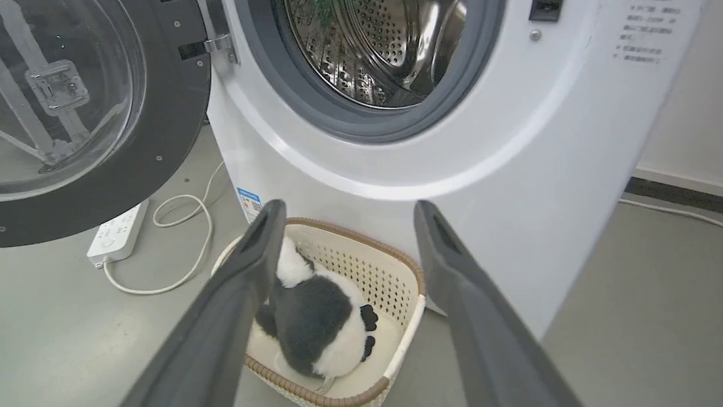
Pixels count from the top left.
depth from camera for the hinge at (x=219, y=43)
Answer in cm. Depth: 44.2 cm.
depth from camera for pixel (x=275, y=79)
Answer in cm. Depth: 45.2 cm.
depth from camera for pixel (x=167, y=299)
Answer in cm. Depth: 63.2 cm.
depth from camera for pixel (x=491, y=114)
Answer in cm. Depth: 32.8 cm.
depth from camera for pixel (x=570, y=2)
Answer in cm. Depth: 24.4 cm.
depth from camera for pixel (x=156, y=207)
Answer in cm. Depth: 88.0 cm.
